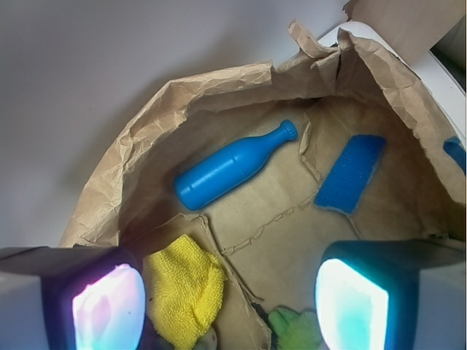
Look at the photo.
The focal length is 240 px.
Input: Is the breadth of the blue plastic bottle smaller than 0.064m? Answer yes or no.
Output: yes
Input: How long is the blue plastic bottle in actual size (m)?
Output: 0.110m
Input: 0.06m: is the blue sponge wider than that? Answer yes or no.
Output: no
Input: Quick one: the brown paper bag or the blue sponge, which is farther out from the camera?
Output: the blue sponge
Input: What's the camera's distance to the blue plastic bottle (m)?
Output: 0.194m
Input: In this picture, how far from the camera is the yellow cloth (m)?
Output: 0.179m
